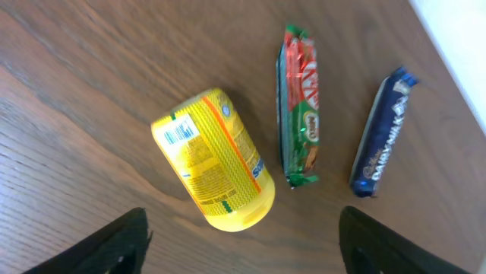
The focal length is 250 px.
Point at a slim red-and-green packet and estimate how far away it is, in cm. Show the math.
Pixel: (298, 84)
Edges: (296, 26), (299, 185)
Apparent size = √((299 - 296)² + (185 - 26)²) = 159 px
True size ≈ 13.9 cm
Depth = focal length · true size / apparent size = 250 · 13.9 / 159 = 21.9 cm
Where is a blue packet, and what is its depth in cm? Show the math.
Pixel: (387, 114)
Edges: (357, 196), (404, 68)
Apparent size = √((404 - 357)² + (196 - 68)²) = 136 px
True size ≈ 14.8 cm
Depth = focal length · true size / apparent size = 250 · 14.8 / 136 = 27.2 cm
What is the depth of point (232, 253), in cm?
22.5
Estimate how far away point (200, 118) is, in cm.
14.6
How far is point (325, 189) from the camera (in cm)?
26.3
